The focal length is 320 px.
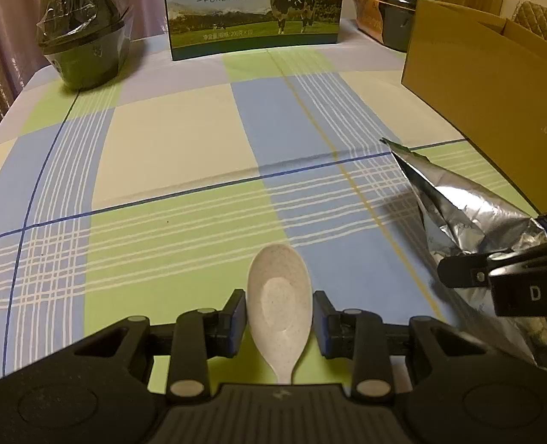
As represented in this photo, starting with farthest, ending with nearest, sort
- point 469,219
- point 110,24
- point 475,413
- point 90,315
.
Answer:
point 110,24 → point 90,315 → point 469,219 → point 475,413

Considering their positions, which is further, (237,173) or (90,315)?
(237,173)

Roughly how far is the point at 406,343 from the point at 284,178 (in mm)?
184

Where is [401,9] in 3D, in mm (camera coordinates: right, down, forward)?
(204, -343, 401)

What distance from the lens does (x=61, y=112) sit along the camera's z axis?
33.6 centimetres

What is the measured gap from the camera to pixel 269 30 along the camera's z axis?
424 millimetres

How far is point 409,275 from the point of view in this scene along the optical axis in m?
0.20

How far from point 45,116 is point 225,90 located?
0.825 feet

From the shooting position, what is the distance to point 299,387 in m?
0.06

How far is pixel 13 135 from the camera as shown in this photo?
310 millimetres

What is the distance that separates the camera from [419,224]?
0.23m

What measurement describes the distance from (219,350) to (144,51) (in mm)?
525

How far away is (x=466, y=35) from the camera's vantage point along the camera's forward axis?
0.809 ft

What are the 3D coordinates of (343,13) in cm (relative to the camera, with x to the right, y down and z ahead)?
(15.3, -46.4, 58.9)

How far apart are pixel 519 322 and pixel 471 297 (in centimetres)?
3.0

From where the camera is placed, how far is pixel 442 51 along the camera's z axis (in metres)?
0.29

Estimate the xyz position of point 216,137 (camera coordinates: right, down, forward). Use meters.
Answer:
(-0.054, -0.080, 0.292)

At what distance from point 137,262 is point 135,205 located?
0.05 meters

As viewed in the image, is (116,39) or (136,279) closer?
(136,279)

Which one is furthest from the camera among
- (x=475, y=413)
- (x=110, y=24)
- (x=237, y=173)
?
(x=110, y=24)

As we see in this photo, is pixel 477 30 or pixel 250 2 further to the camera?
pixel 250 2

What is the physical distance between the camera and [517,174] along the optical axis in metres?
0.25

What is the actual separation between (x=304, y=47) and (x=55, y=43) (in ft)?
1.22
